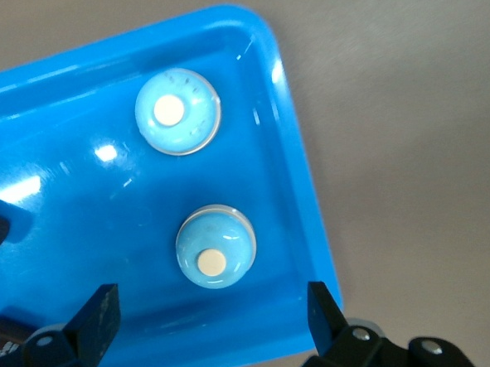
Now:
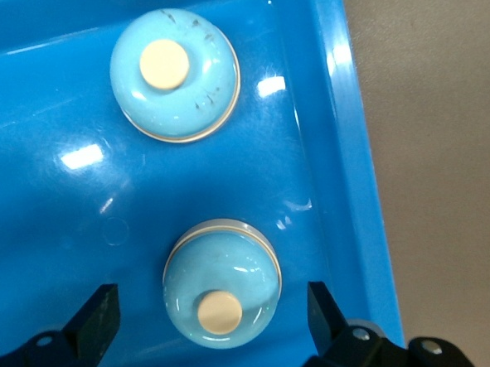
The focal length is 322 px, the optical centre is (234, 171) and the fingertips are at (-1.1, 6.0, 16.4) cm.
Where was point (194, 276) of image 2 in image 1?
[195, 241]
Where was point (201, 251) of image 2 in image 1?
[199, 226]
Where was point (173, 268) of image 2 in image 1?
[182, 238]
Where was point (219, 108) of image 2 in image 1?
[205, 132]
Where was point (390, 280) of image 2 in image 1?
[324, 239]
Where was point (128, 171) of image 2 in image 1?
[149, 175]
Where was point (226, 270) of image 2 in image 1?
[215, 236]
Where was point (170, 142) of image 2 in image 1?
[176, 155]
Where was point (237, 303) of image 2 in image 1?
[222, 256]
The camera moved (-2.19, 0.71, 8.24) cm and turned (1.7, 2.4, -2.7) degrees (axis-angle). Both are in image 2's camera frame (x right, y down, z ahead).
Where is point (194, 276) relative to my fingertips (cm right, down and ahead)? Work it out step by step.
Match in image 1: (195, 241)
Lens distortion: small
Corrected for the turn = (195, 241) rotated by (-1.7, -2.4, 2.7) degrees = (177, 249)
Shift in y = 249 − 276 = -27 px
Pixels from centre = 249 − 171 = 78 px
Depth = (focal length × move down − pixels from centre × move ahead) / shift = (322 × 0.71 − 78 × 8.24) / (-27) = (228.62 − 642.72) / (-27) = -414.1 / (-27) = 15.3 cm
Right of the camera = (x − centre x) × depth / focal length = (194 − 234) × 15.3 / 322 = -1.9 cm
Down from the camera = (y − centre y) × depth / focal length = (276 − 171) × 15.3 / 322 = 5.0 cm
Offset = (right, down, depth) − fingertips = (-1.9, 5.0, 15.3) − (-1.1, 6.0, 16.4) = (-0.8, -1.0, -1.1) cm
Between the fingers? maybe
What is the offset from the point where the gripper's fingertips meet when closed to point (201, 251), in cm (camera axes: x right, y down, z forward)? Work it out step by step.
Match in image 1: (199, 226)
Lens distortion: small
Corrected for the turn = (199, 226) rotated by (-1.7, -2.4, 2.7) degrees = (182, 234)
Shift in x = 182 − 201 = -19 px
Pixels from centre = 182 − 234 = -52 px
Depth = (focal length × move right − pixels from centre × move ahead) / shift = (322 × (-2.19) − (-52) × 8.24) / (-19) = (-705.18 − (-428.48)) / (-19) = -276.7 / (-19) = 14.6 cm
Right of the camera = (x − centre x) × depth / focal length = (201 − 234) × 14.6 / 322 = -1.5 cm
Down from the camera = (y − centre y) × depth / focal length = (251 − 171) × 14.6 / 322 = 3.6 cm
Offset = (right, down, depth) − fingertips = (-1.5, 3.6, 14.6) − (-1.1, 6.0, 16.4) = (-0.4, -2.4, -1.8) cm
Between the fingers? no
